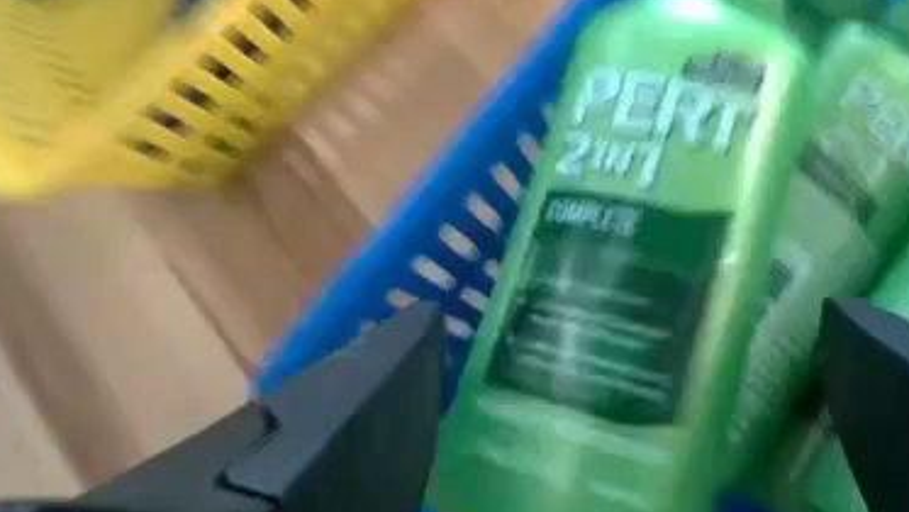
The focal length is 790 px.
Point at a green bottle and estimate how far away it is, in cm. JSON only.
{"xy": [581, 457], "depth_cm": 10.7}
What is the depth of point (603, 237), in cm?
11.1
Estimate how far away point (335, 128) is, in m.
0.190
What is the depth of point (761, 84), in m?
0.113
